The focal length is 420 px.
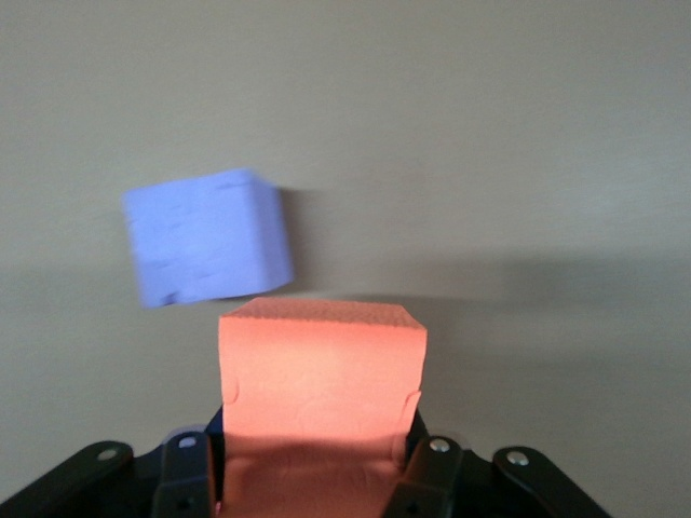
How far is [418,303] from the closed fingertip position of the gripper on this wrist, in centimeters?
10.7

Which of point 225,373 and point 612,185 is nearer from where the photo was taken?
point 225,373

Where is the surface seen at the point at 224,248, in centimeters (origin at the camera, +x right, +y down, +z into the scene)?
(-5.9, -0.7, 19.6)

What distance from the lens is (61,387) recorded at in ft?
0.886

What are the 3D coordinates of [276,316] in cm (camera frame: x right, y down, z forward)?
(-2.1, 1.6, 12.3)

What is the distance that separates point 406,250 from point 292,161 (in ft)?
0.285

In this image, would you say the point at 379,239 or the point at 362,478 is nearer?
the point at 362,478

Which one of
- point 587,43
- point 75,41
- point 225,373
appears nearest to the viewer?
point 225,373

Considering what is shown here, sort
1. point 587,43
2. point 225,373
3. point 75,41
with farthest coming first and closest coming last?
point 75,41 > point 587,43 > point 225,373

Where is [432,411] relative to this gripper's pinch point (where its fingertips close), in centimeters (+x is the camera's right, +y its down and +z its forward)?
(6.1, 2.8, 8.9)

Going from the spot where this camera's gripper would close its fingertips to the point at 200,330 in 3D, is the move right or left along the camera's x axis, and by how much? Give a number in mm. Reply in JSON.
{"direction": "left", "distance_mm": 83}

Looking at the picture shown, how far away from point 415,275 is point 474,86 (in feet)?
0.377

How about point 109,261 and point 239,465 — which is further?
point 109,261

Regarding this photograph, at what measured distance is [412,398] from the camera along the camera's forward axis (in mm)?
122

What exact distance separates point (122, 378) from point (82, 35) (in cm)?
21.6

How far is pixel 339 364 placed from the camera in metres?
0.121

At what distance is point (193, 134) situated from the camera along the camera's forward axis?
25.5cm

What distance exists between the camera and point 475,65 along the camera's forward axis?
0.788ft

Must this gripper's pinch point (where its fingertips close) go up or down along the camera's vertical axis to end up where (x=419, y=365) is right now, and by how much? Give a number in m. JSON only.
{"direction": "up", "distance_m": 0.033}

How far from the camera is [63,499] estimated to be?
9.1 cm

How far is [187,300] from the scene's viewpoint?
0.200 meters

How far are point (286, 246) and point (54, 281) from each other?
0.504 ft

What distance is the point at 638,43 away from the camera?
23.3 cm

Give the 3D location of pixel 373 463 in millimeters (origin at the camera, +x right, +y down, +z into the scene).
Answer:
(7, 60, 125)

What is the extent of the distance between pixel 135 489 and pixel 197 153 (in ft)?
0.655

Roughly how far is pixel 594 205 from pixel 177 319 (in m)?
0.259

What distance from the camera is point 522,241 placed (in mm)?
244
